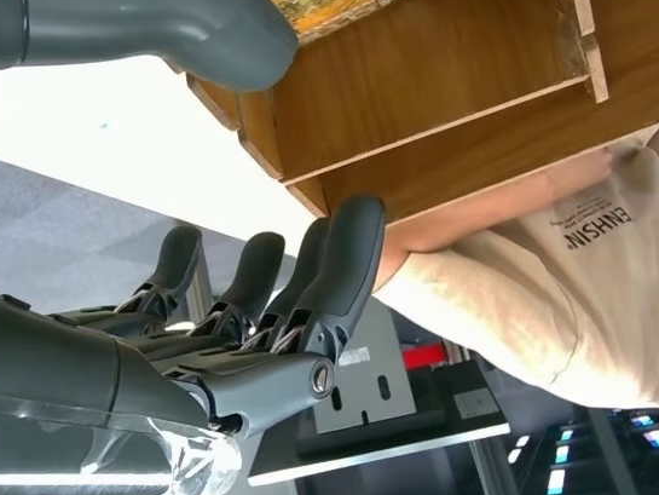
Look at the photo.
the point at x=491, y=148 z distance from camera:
18.2 cm
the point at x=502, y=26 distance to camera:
15.8 cm
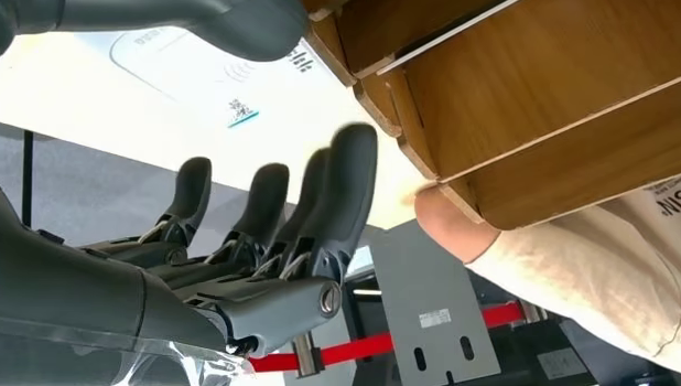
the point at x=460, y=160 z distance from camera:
16.8 cm
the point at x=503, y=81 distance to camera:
16.4 cm
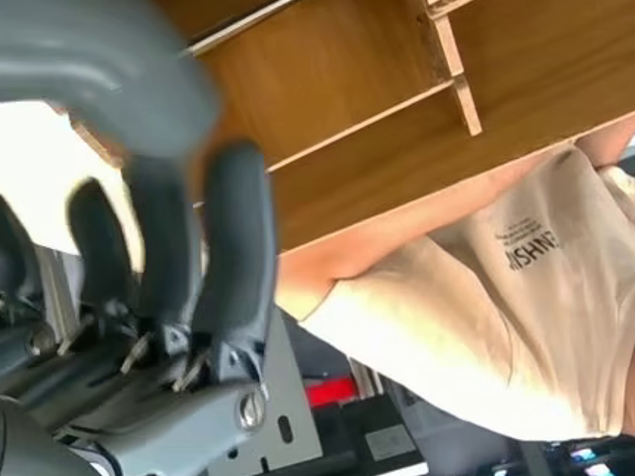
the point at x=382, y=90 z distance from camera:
20.0 cm
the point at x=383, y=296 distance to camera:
57.6 cm
